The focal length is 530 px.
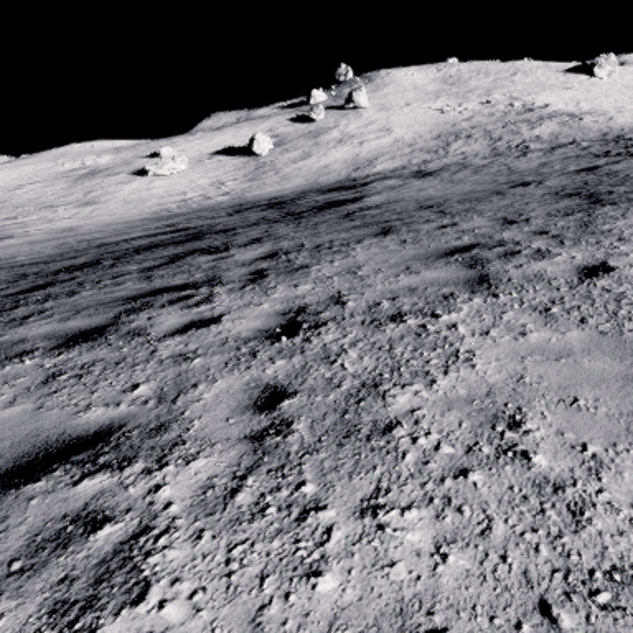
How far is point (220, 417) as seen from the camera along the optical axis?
3.39m

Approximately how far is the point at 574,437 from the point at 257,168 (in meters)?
42.7

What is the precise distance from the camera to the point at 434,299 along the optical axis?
17.3 feet

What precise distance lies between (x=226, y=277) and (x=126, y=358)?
295cm

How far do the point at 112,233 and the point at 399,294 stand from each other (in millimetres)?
17637

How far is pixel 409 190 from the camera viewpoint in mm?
19516

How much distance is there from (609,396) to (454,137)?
43041 millimetres

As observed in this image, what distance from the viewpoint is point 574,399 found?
326 centimetres

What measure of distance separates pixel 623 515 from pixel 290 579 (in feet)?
4.54

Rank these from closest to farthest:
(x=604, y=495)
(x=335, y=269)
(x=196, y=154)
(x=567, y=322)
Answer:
(x=604, y=495), (x=567, y=322), (x=335, y=269), (x=196, y=154)

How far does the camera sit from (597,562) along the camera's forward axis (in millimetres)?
2213

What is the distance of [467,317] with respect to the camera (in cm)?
469

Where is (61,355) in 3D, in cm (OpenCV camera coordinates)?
(-235, 33, 481)

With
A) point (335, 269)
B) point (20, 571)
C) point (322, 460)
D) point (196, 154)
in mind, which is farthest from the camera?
point (196, 154)

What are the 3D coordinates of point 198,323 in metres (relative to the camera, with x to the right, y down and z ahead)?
(-1.20, 0.05, 5.35)

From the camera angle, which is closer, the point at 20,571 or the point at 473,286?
the point at 20,571

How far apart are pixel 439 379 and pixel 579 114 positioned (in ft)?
162

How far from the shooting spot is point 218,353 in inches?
176

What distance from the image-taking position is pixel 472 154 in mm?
35407

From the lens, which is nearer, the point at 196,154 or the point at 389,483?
the point at 389,483

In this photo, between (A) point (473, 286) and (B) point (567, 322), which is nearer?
(B) point (567, 322)

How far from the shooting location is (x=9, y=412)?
3726mm

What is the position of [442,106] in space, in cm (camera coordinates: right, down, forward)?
(1412, -2377, 5741)
